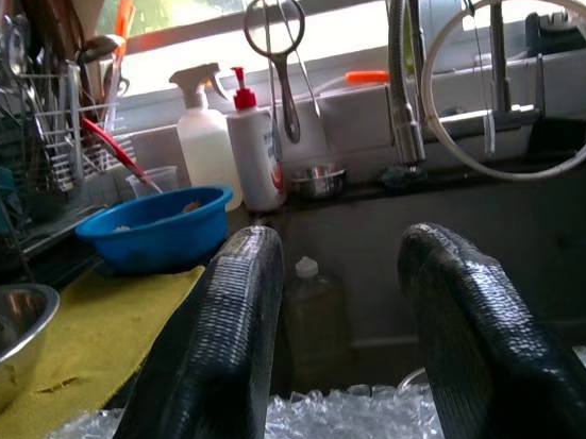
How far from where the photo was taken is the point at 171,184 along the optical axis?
594 mm

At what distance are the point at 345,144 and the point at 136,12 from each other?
363 mm

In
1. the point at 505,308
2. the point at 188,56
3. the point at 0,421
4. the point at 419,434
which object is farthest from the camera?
the point at 188,56

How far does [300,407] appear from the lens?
0.169 m

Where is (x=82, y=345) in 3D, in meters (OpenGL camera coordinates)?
(-0.153, -0.092, -0.314)

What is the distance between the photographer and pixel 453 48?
0.545 meters

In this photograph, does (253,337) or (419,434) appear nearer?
(253,337)

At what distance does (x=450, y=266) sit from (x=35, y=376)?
304mm

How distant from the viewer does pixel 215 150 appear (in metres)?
0.583

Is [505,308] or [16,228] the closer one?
[505,308]

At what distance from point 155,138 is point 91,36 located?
0.529 feet

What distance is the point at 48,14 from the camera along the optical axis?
0.463 metres

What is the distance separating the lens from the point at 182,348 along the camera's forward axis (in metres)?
0.059

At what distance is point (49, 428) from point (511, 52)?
0.659 m

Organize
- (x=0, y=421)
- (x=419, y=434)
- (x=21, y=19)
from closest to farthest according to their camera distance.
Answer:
(x=419, y=434)
(x=0, y=421)
(x=21, y=19)

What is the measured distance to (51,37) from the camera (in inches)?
18.82

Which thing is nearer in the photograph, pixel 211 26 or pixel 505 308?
pixel 505 308

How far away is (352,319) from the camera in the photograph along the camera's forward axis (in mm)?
614

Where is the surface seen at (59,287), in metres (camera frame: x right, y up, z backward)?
(-0.233, -0.068, -0.431)

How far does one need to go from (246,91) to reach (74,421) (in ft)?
1.438

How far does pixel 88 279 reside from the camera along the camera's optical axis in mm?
435

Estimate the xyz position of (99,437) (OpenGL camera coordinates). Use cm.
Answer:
(-8.4, -9.5, -18.8)

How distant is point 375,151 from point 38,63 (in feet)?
1.390
